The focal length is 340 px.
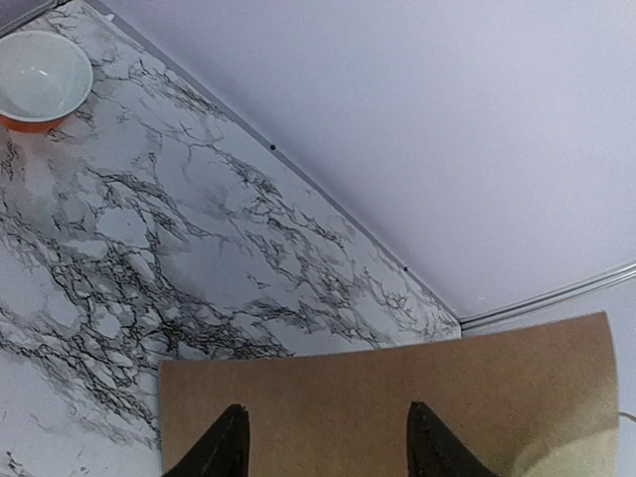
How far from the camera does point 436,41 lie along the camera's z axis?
0.374m

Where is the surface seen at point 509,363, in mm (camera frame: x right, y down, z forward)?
(95, 60, 147)

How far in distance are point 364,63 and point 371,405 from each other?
16.51 inches

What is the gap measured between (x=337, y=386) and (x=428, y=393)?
54 mm

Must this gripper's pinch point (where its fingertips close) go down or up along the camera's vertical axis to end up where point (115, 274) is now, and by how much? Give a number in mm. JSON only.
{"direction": "up", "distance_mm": 26}

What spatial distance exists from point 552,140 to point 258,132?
1.608ft

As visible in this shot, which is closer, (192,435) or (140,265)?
(192,435)

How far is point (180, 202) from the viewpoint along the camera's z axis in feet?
1.155

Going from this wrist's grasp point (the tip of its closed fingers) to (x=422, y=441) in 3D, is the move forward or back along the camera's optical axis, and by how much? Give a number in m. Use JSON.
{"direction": "back", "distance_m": 0.018}

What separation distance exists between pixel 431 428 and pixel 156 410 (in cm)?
27.1

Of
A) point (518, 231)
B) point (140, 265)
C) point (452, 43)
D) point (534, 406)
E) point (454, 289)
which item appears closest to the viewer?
point (534, 406)

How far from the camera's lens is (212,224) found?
0.377 metres

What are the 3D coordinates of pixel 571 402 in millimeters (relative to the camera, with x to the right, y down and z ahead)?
(125, 79, 124)

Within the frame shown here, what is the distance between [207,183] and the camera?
1.279ft

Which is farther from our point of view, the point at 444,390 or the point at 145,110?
the point at 145,110

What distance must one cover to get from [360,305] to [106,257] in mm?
391

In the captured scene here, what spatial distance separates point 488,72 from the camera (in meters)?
0.392

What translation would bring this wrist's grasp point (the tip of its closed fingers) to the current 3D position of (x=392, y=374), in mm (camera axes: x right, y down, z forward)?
(36, 18, 80)

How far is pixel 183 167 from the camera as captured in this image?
36.9 centimetres

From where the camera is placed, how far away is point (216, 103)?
0.448m

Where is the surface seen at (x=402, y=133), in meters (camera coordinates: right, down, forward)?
(0.124, -0.175, 0.498)

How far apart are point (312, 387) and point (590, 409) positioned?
159 mm

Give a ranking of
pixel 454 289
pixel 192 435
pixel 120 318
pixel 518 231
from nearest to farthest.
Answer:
pixel 192 435, pixel 120 318, pixel 518 231, pixel 454 289

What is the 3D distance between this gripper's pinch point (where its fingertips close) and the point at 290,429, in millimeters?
115

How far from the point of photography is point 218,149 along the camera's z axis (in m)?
0.423

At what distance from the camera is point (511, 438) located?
0.131 m

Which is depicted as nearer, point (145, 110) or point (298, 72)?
point (145, 110)
